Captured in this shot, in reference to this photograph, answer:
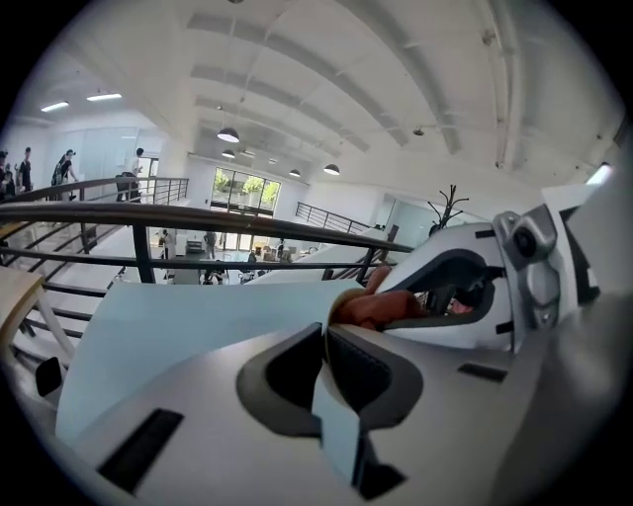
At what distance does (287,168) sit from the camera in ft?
20.100

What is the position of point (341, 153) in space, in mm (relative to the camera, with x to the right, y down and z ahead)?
(873, -3804, 5118)

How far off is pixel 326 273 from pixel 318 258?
68.1 centimetres

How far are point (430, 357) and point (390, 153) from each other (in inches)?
216.97

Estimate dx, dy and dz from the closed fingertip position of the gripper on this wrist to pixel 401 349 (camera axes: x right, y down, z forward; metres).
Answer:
(0.031, -0.007, -0.052)

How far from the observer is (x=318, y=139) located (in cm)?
450.5

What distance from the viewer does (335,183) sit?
18.670 feet

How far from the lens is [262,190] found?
649.3 centimetres

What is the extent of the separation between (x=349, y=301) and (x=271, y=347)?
0.082m

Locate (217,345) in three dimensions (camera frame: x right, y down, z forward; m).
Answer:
(-0.268, 0.246, 0.310)

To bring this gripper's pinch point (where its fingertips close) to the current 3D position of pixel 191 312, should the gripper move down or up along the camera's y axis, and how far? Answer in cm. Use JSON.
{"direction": "down", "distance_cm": 13.5}

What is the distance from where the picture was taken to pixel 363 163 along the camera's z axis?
15.436ft

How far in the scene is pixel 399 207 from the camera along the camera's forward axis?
5196 millimetres

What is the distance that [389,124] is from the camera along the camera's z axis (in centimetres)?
282.2

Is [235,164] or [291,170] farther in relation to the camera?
[291,170]

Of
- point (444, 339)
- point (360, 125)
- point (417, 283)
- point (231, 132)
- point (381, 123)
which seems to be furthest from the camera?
point (360, 125)

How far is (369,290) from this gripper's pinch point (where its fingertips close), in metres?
0.046

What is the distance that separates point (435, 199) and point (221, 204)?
8063mm

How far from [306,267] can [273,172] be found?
6.606 m

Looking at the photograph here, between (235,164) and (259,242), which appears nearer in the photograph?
(235,164)

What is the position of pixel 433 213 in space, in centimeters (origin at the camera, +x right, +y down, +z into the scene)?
(398.8, -133.3, 437.8)

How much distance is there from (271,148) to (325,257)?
5410 millimetres

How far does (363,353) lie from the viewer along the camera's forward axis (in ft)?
0.211

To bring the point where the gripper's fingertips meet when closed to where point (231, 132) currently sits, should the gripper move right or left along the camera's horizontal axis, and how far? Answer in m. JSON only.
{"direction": "left", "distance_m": 1.889}

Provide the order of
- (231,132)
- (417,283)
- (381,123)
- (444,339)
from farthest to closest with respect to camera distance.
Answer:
(381,123) → (231,132) → (417,283) → (444,339)

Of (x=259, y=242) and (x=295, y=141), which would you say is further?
(x=259, y=242)

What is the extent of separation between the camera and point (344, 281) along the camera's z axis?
926 millimetres
